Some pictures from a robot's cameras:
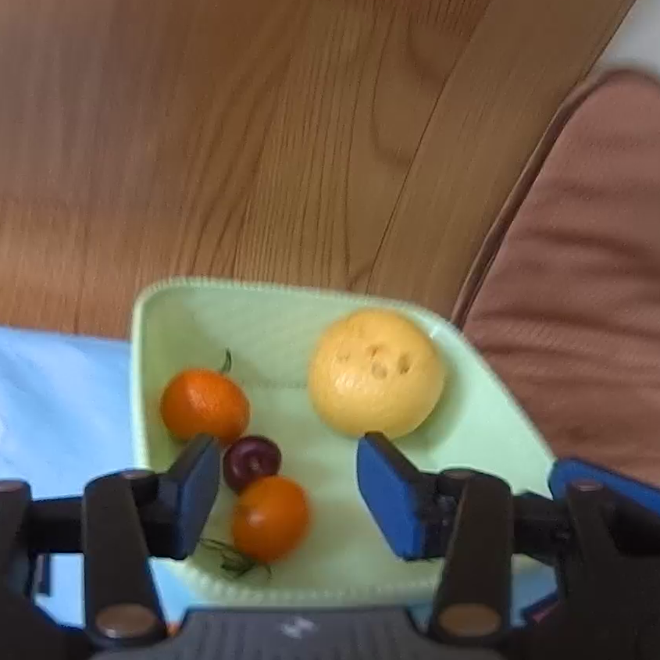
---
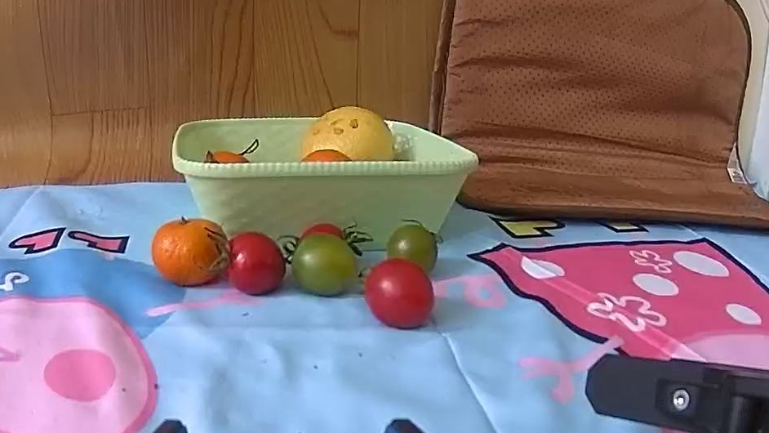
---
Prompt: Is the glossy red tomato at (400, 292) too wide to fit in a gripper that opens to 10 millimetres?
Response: yes

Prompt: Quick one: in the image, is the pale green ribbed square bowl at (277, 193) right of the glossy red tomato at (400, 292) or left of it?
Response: left

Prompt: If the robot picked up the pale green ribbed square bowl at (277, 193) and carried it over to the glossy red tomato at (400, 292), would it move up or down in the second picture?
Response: down

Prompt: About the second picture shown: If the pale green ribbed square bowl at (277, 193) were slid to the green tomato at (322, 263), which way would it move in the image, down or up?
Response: down

